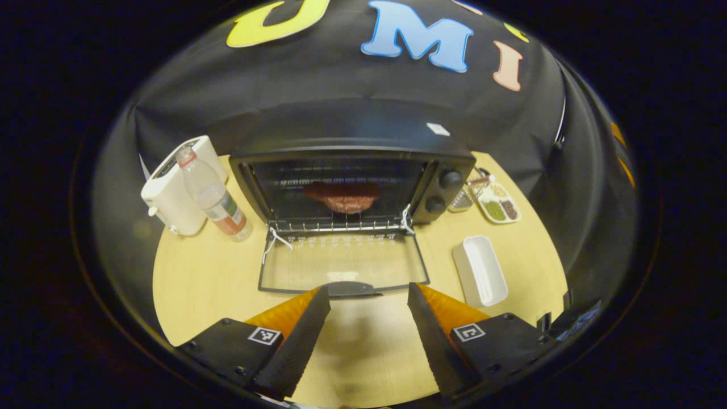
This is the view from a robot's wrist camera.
Along the viewing direction, how far away is the white rectangular tray at (480, 271) in m? Number only.
0.290
What distance separates the spot at pixel (489, 195) from the camera in m? Number only.
0.422
So how far is the white rectangular tray at (480, 271) from the spot at pixel (311, 140) in m? Number only.
0.392
Of the spot at pixel (332, 224) and the spot at pixel (311, 140), which sits deeper in the scene?
spot at pixel (332, 224)
hey which is further back, the spot at pixel (274, 228) or the spot at pixel (377, 234)
spot at pixel (377, 234)
How far back from the lens is the spot at pixel (253, 241) in m? Number only.
0.306
